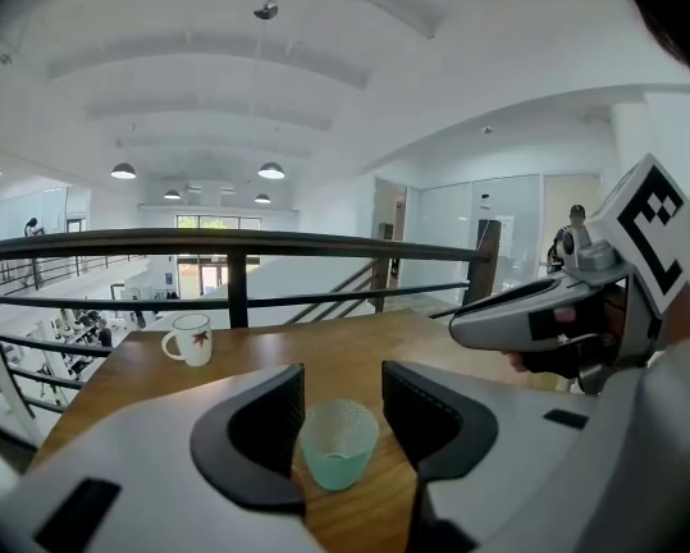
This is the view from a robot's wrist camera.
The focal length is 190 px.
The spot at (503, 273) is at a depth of 9.1 ft.
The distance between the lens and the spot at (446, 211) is 11.7 ft.
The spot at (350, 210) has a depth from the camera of 11.4 ft.
